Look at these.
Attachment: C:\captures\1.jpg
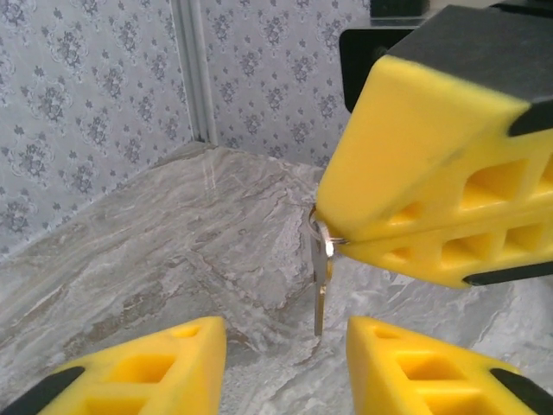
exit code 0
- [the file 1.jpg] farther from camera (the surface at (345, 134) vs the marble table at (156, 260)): the marble table at (156, 260)
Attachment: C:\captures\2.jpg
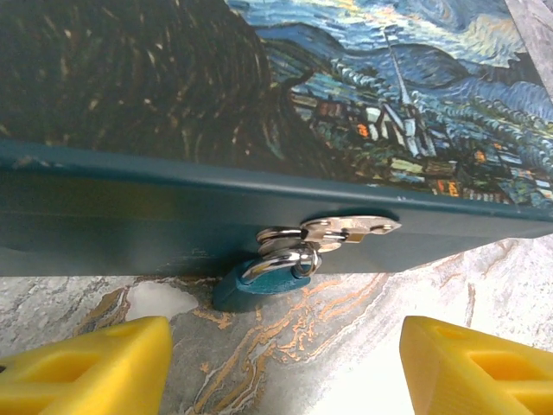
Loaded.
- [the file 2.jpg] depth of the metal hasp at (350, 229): 3 inches
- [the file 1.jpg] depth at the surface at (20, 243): 19 inches
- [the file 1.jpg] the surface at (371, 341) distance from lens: 3 inches
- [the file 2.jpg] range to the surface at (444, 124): 3 inches
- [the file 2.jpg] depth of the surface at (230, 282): 4 inches
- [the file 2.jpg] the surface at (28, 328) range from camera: 4 inches
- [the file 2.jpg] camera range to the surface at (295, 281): 4 inches
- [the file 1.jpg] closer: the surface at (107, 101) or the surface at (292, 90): the surface at (107, 101)
